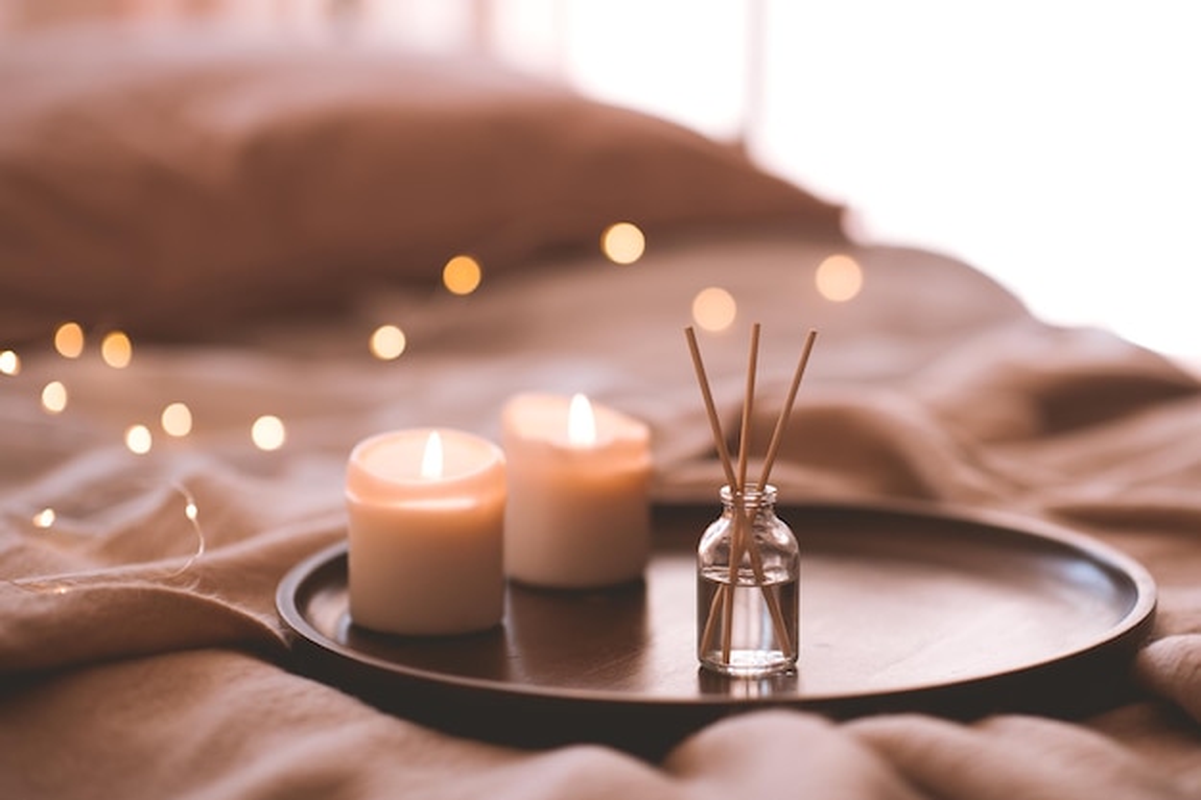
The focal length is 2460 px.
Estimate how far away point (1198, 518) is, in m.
1.17
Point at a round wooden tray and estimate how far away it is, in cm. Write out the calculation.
Location: (852, 635)
Edges: (300, 666), (1152, 605)
Size in the image = √((1152 - 300)² + (666 - 605)²) = 854 px
Physical size ≈ 34.5 cm
Distance = focal length × physical size / size in the image = 2460 × 34.5 / 854 = 99.4 cm
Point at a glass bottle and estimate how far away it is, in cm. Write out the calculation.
Location: (747, 588)
Edges: (747, 676), (749, 484)
Size in the image = √((749 - 747)² + (676 - 484)²) = 192 px
Physical size ≈ 7.5 cm
Distance = focal length × physical size / size in the image = 2460 × 7.5 / 192 = 96.1 cm
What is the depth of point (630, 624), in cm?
102.3
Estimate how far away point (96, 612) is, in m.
0.94
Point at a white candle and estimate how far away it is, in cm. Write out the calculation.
Location: (426, 532)
Edges: (424, 428), (428, 634)
Size in the image = √((428 - 424)² + (634 - 428)²) = 206 px
Physical size ≈ 8.4 cm
Distance = focal length × physical size / size in the image = 2460 × 8.4 / 206 = 100.3 cm
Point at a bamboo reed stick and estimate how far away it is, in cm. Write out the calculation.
Location: (739, 495)
Edges: (728, 657), (754, 327)
Size in the image = √((754 - 728)² + (657 - 327)²) = 331 px
Physical size ≈ 13.0 cm
Distance = focal length × physical size / size in the image = 2460 × 13.0 / 331 = 96.6 cm
